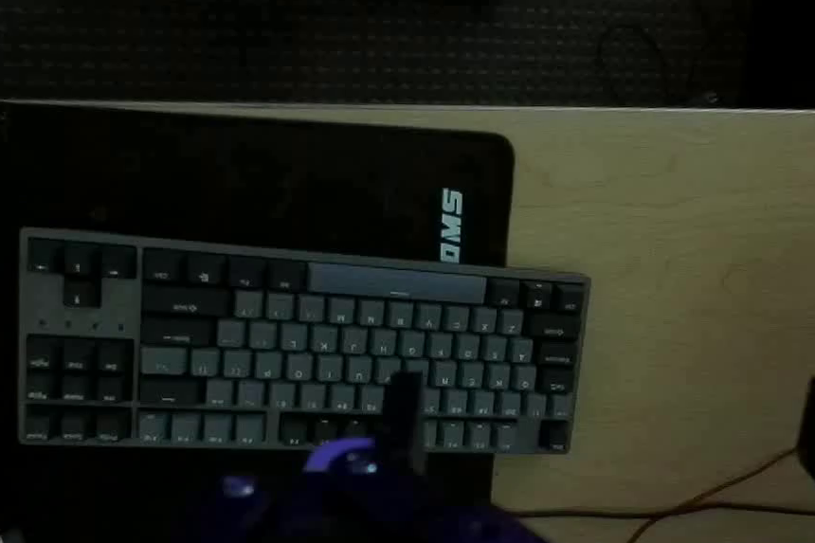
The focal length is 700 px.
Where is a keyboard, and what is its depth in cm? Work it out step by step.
Pixel: (205, 346)
Edges: (19, 335), (580, 355)
Size in pixels = sqrt((580 - 19)**2 + (355 - 335)**2) = 561 px
True size ~ 35.0 cm
Depth = focal length * true size / size in pixels = 700 * 35.0 / 561 = 43.7 cm
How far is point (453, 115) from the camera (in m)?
0.461
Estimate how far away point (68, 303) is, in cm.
41.1
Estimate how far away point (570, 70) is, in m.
1.314
